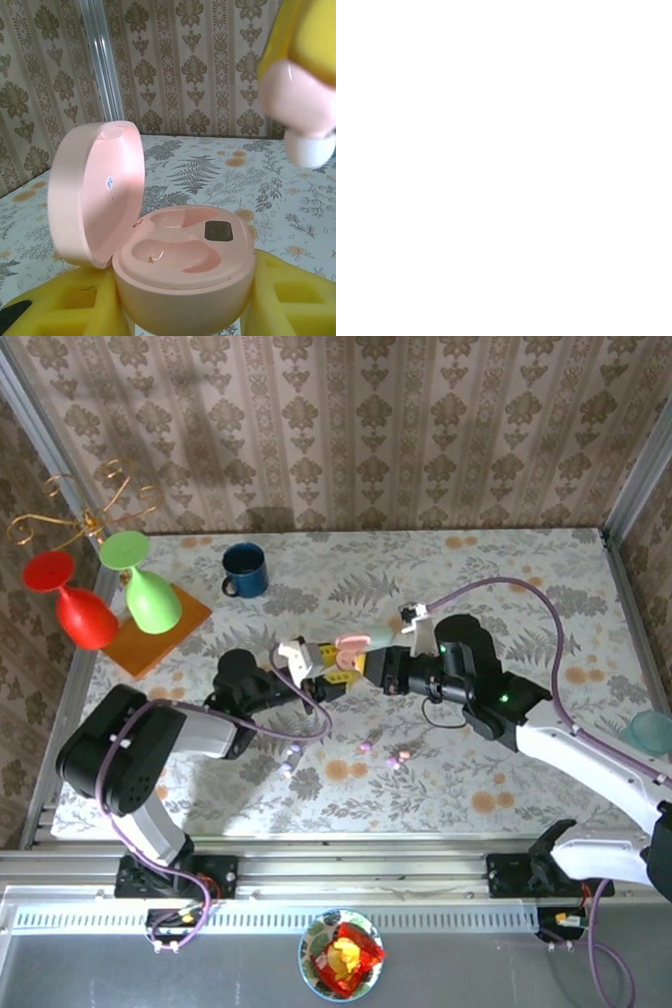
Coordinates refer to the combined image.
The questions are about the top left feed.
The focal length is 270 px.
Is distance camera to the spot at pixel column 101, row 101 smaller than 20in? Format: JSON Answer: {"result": false}
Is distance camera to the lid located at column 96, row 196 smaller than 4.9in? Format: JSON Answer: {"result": true}
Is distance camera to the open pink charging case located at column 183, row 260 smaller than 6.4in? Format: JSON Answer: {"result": true}
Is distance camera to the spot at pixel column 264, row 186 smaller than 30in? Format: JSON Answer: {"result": true}
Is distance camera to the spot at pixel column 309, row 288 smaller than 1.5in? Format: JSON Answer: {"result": false}
